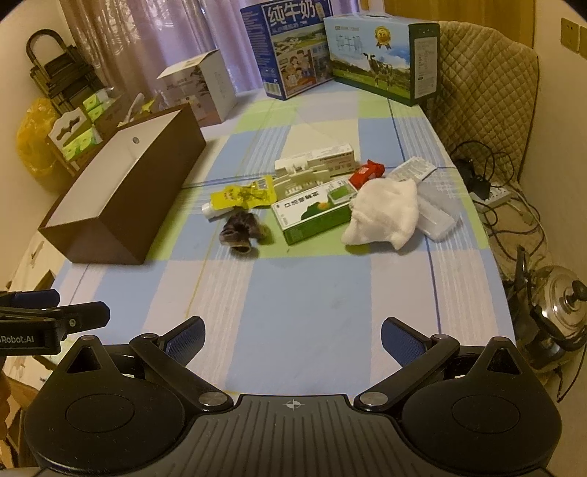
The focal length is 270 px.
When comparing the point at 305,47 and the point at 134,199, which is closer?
the point at 134,199

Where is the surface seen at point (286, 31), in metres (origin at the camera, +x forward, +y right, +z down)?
(0.506, -0.017, -0.546)

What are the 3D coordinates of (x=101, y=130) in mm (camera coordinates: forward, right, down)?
(1009, -953, -617)

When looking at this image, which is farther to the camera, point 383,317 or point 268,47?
point 268,47

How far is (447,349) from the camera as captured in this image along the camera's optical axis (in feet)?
0.25

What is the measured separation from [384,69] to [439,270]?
19.49 inches

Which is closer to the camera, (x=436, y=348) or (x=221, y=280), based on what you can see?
(x=436, y=348)

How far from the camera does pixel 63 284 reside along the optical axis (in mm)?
423

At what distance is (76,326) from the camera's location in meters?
0.14

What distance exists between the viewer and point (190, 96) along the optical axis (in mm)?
573

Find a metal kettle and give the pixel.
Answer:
[558,305]

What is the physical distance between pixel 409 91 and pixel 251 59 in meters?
1.30

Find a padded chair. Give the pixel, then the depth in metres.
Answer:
(484,84), 0.539 metres

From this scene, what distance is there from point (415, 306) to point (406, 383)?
23.9 centimetres

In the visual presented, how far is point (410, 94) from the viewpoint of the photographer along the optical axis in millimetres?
497

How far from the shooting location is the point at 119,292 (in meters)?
0.38

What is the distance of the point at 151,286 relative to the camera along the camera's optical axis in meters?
0.37

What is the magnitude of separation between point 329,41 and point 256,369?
767 mm

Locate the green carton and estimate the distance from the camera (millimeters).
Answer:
(316, 211), 350 millimeters

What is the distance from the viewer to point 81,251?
0.40 meters
